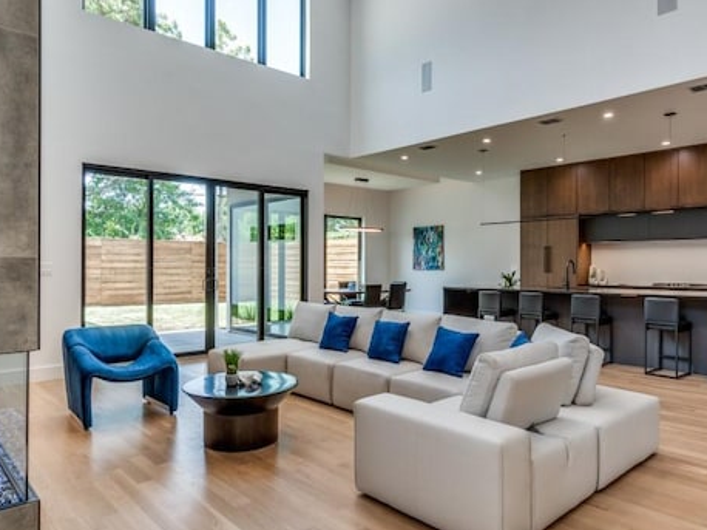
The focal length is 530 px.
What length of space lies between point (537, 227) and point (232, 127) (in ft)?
19.2

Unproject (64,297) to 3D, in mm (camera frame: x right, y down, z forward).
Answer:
(-3387, 380, 6326)

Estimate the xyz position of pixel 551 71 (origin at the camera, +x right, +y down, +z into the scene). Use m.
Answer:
(2.35, -2.29, 6.18)

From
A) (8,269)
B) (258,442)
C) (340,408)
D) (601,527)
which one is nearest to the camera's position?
(8,269)

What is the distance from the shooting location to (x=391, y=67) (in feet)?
27.4

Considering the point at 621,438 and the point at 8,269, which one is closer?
the point at 8,269

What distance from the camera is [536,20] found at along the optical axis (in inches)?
249

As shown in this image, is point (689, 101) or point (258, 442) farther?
point (689, 101)

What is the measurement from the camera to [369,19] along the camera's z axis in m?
8.77

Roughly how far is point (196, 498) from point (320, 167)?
6.55 meters

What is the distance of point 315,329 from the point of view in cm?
601

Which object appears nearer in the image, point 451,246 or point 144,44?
point 144,44

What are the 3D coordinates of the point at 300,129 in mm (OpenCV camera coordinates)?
(-851, -2197, 8587)

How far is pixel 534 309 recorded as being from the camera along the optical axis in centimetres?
732

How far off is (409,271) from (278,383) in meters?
9.39

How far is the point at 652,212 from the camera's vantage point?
8.37 meters

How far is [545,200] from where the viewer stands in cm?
975

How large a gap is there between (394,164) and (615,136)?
383cm

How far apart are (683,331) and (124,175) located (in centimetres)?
712

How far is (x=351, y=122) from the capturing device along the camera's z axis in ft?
30.1

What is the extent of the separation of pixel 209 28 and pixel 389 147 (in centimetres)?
313

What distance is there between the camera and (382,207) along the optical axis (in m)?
13.5

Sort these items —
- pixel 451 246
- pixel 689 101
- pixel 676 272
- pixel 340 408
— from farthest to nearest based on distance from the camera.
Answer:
1. pixel 451 246
2. pixel 676 272
3. pixel 689 101
4. pixel 340 408
